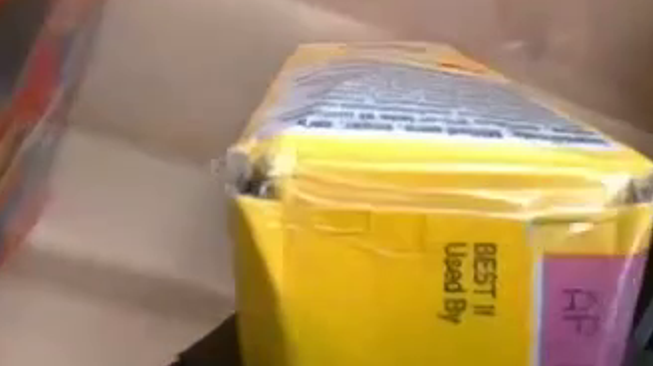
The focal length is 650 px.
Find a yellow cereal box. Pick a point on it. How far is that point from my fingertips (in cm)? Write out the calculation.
Where the fingertips would meet: at (405, 304), depth ≈ 10.9 cm
Yellow cereal box: at (442, 211), depth ≈ 6.2 cm
Ahead = object depth − fingertip depth = 6.2 − 10.9 = -4.7 cm
Right of the fingertips ≈ -0.1 cm
Down from the fingertips ≈ -1.7 cm
Straight-line distance = √(ahead² + right² + down²) = √((-4.7)² + (-0.1)² + (-1.7)²) = 5.0 cm
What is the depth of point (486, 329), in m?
0.064
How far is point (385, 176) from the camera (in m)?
0.061
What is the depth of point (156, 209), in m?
0.190
